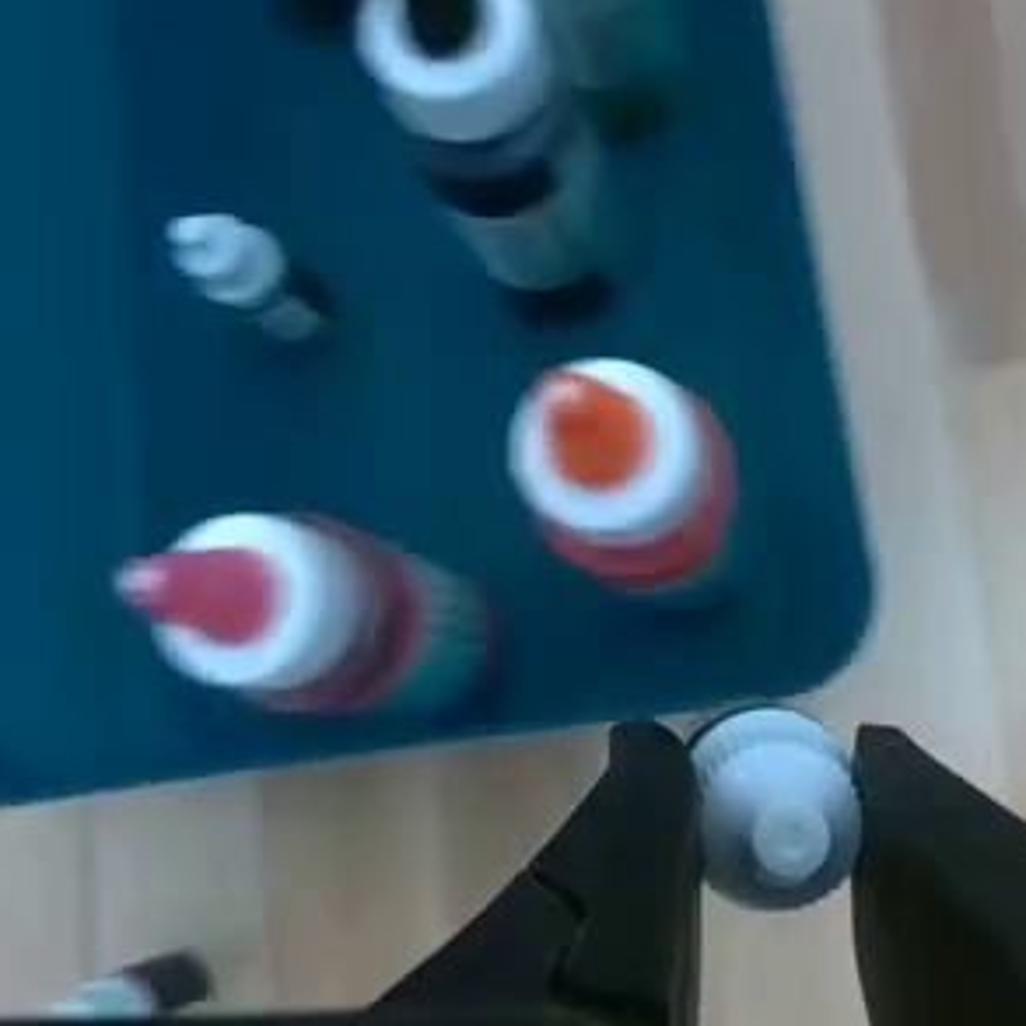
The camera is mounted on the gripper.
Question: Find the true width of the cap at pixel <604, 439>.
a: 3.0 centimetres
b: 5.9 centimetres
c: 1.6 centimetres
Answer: a: 3.0 centimetres

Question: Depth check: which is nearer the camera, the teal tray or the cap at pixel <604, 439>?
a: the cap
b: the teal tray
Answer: a: the cap

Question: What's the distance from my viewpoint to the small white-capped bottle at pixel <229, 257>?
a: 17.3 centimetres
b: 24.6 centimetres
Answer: b: 24.6 centimetres

